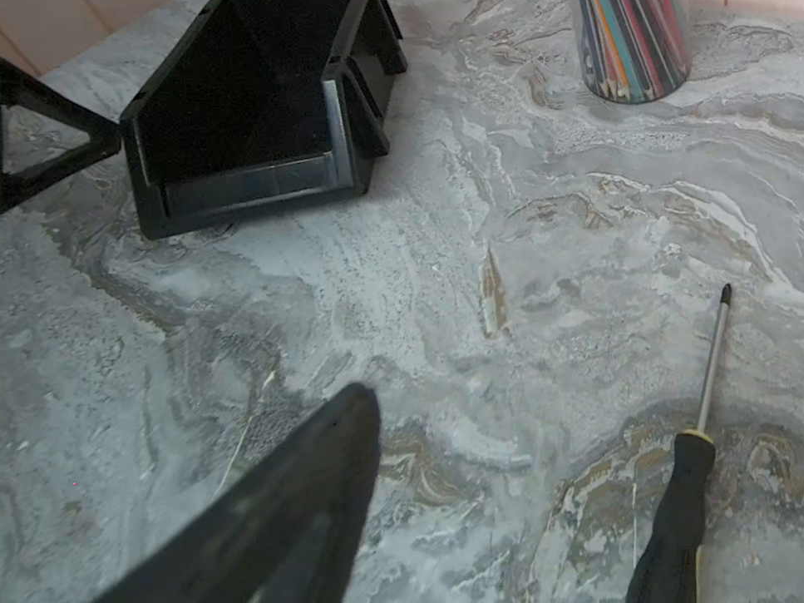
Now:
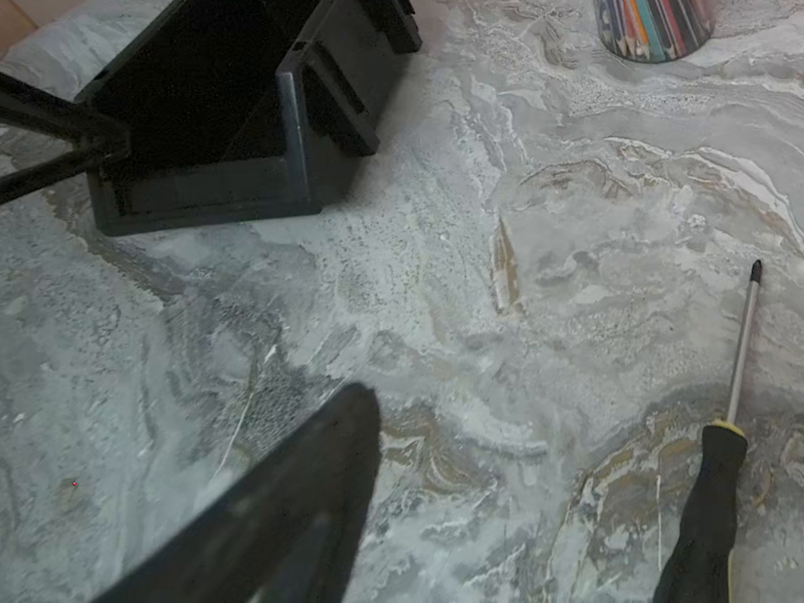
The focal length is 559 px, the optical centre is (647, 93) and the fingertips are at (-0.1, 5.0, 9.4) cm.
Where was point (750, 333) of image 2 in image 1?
[720, 350]
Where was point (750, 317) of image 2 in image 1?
[720, 336]
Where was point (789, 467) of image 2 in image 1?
[754, 472]
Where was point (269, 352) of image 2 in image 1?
[268, 378]
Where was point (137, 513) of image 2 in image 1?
[139, 533]
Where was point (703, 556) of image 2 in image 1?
[673, 551]
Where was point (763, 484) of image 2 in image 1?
[730, 489]
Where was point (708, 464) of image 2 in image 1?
[680, 469]
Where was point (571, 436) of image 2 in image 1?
[553, 449]
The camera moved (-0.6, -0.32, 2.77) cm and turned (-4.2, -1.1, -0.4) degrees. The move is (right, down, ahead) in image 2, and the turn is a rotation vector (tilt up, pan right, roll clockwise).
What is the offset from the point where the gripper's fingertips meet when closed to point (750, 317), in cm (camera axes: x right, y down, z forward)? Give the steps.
In image 1: (720, 336)
Lens distortion: small, but non-square pixels can throw off triangulation
Depth by eye: about 24.9 cm
Right of the camera: about 4.6 cm
Down from the camera: about 9.4 cm
Offset = (right, down, depth) - fingertips = (4.6, 9.4, 24.9) - (-0.1, 5.0, 9.4) = (4.7, 4.4, 15.5) cm
Between the fingers? no
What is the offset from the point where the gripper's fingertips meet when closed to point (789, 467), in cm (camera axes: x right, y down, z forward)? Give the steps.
In image 1: (754, 472)
Lens distortion: small
Without the rotation = (754, 472) rotated by (4.2, 1.1, 0.4) degrees = (758, 417)
Shift in y = 417 - 467 = -50 px
Pixels from centre = 417 - 93 = 324 px
Depth = (focal length * move down - pixels from centre * move ahead) / shift = (559 * (-0.32) - 324 * 2.77) / (-50) = (-178.88 - 897.48) / (-50) = -1076.36 / (-50) = 21.5 cm
Right of the camera: about 5.5 cm
Down from the camera: about 13.5 cm
Offset = (right, down, depth) - fingertips = (5.5, 13.5, 21.5) - (-0.1, 5.0, 9.4) = (5.6, 8.5, 12.1) cm
Between the fingers? no
